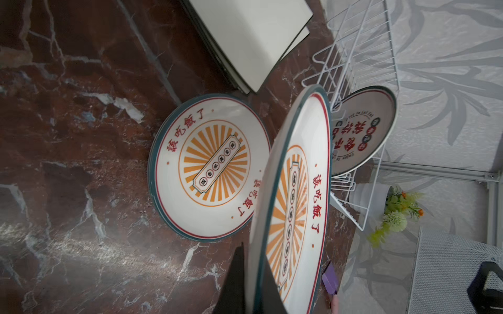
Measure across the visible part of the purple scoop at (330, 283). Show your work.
Actual size ≈ 9.0 cm
Endpoints: (326, 269), (334, 294)
Size in pixels = √((334 − 326)² + (294 − 269)²) = 26 px
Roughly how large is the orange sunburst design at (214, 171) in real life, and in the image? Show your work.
Actual size ≈ 12.5 cm
Endpoints: (214, 120), (214, 206)
Size in pixels = 206 − 120 = 86 px
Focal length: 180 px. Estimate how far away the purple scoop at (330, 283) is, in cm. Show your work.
Distance from the camera = focal length × actual size / size in pixels = 180 × 9.0 / 26 = 62.3 cm
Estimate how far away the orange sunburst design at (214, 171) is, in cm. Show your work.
Distance from the camera = focal length × actual size / size in pixels = 180 × 12.5 / 86 = 26.2 cm
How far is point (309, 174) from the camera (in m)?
0.202
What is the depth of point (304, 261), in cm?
20.2
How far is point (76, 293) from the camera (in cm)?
18.7
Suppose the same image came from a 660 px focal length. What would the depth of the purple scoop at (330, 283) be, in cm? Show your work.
Distance from the camera = focal length × actual size / size in pixels = 660 × 9.0 / 26 = 228.5 cm
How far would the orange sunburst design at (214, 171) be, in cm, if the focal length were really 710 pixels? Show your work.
Distance from the camera = focal length × actual size / size in pixels = 710 × 12.5 / 86 = 103.2 cm
